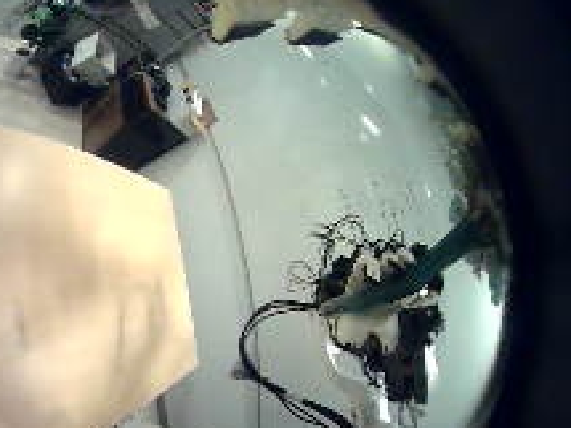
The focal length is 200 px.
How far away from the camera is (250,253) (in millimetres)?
1158

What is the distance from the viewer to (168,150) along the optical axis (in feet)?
4.533

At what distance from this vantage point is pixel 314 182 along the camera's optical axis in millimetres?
1259

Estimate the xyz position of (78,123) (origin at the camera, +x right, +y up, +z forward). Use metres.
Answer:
(-1.429, 0.945, 1.051)

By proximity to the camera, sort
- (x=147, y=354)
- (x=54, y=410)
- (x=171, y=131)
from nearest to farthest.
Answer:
(x=54, y=410), (x=147, y=354), (x=171, y=131)

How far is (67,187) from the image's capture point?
282mm

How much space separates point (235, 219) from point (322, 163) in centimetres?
61.1

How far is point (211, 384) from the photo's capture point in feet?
3.075

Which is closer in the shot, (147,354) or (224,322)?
(147,354)

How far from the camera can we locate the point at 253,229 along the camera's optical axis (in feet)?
3.915

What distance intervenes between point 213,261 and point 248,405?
0.955m

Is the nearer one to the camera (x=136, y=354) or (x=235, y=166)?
(x=136, y=354)

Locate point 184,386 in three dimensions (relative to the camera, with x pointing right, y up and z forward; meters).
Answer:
(-0.542, -1.172, 0.915)

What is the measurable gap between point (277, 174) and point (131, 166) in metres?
1.080

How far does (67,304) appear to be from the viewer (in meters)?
0.183

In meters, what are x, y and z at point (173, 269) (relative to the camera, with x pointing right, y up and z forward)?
(-0.384, -0.189, 0.625)

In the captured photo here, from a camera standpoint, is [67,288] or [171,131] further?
[171,131]

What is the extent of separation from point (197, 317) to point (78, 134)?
1.716 metres

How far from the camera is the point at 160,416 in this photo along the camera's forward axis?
81.3 cm

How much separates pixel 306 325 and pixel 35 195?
1226 millimetres

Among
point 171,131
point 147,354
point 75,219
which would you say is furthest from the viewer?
point 171,131

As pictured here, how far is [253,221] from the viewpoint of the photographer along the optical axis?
1205 millimetres

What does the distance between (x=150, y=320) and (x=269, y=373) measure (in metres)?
0.883
